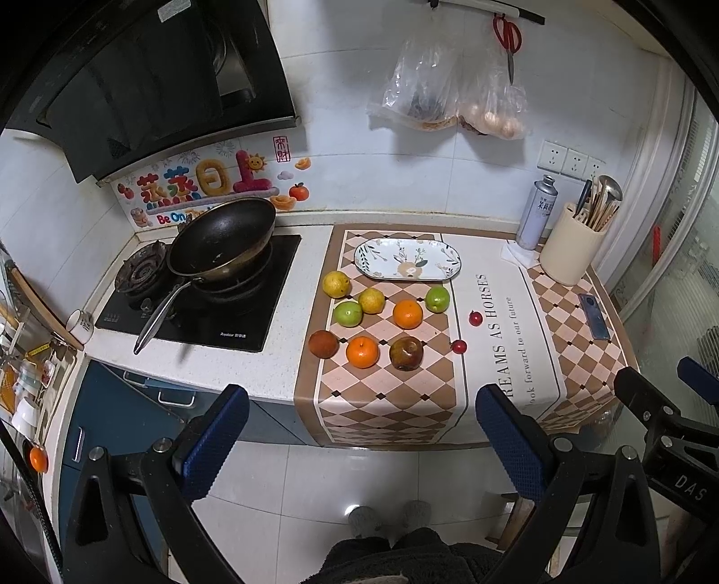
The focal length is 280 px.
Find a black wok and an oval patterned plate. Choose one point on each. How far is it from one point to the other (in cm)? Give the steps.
Black wok: pixel (218, 244), depth ≈ 70.5 cm
Oval patterned plate: pixel (383, 258), depth ≈ 72.3 cm
Difference in the image plane ≈ 47.2 cm
Depth difference = 72.3 - 70.5 = 1.8 cm
Straight-line distance = √(difference in the image plane² + depth difference²) = √(47.2² + 1.8²) = 47.2 cm
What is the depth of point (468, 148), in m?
0.618
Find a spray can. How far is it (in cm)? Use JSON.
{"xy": [543, 197], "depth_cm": 61.0}
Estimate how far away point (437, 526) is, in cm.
85.1
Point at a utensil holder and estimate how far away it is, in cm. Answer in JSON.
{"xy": [573, 244], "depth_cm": 56.2}
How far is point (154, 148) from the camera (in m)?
0.533
